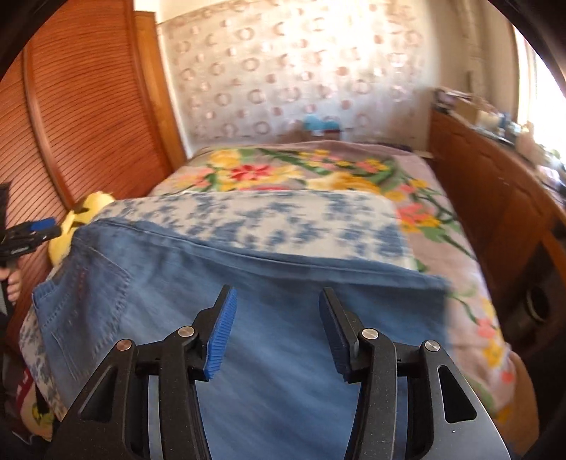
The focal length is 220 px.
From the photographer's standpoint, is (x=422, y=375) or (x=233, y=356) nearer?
(x=422, y=375)

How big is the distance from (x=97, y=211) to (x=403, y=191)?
1.224 meters

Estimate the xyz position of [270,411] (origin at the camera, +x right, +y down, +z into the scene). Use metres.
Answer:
(-0.004, 0.119, 0.112)

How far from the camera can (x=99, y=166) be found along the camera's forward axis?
29.58 inches

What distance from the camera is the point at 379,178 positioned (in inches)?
35.38

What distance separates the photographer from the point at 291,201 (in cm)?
33.5

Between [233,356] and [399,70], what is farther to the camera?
[399,70]

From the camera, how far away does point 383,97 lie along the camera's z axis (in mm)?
1403

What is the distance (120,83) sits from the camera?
719mm

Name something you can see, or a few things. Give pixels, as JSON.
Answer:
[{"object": "long brown cupboard", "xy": [495, 198]}]

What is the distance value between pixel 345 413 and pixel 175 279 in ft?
0.664

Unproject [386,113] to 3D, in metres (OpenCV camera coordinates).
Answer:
(0.939, -1.046, 1.487)

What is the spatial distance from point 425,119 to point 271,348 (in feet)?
7.026

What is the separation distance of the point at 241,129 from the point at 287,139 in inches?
18.03

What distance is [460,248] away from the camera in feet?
1.751

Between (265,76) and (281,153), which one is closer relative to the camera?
(281,153)

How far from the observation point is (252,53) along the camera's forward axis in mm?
1380

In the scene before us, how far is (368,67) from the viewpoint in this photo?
4.165ft
